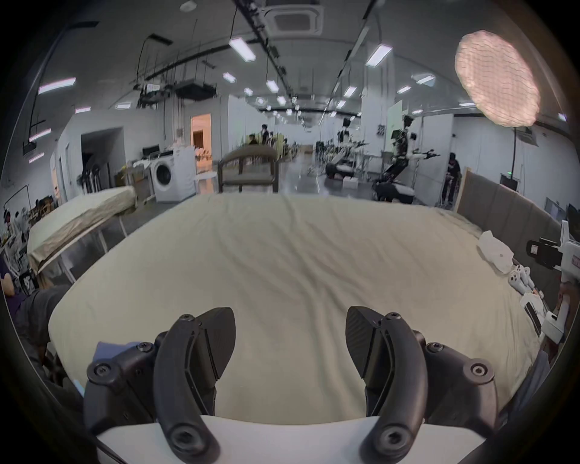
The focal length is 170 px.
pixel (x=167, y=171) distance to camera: 2.100 m
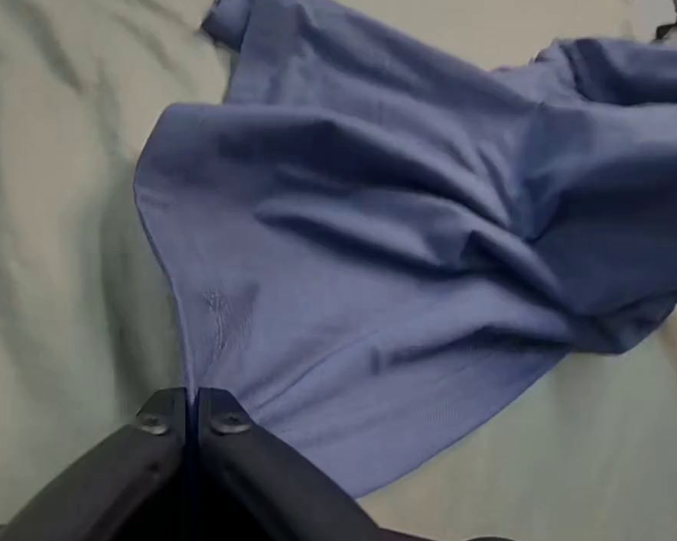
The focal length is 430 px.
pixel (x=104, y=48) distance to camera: 0.194 m
